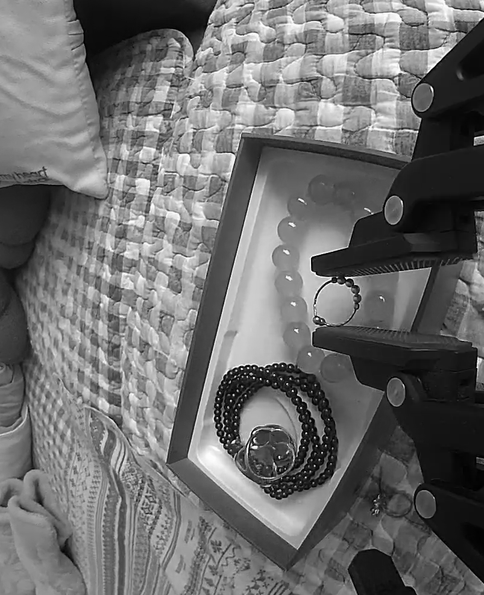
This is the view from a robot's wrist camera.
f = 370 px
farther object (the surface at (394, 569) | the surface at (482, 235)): surface at (482, 235)
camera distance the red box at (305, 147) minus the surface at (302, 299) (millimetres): -20
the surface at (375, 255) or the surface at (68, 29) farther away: surface at (68, 29)
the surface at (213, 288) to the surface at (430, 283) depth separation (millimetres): 65
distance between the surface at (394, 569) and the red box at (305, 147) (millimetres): 166
